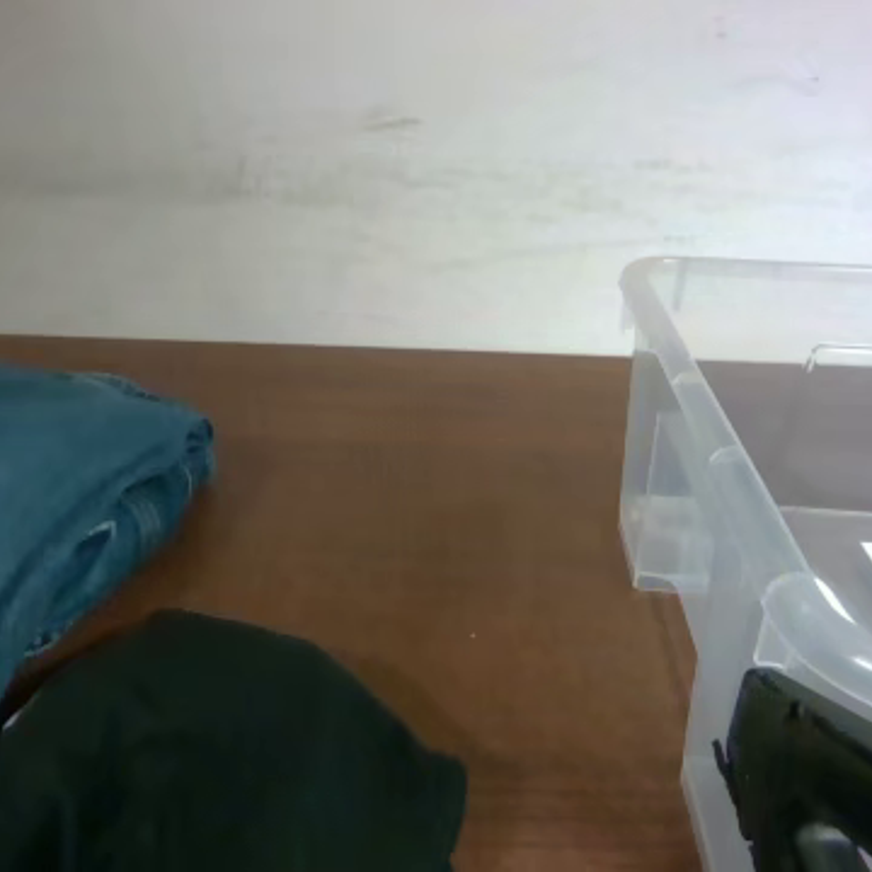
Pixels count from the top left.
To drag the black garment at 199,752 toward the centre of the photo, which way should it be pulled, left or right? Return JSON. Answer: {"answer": "right"}
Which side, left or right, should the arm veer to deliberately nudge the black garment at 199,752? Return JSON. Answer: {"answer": "left"}
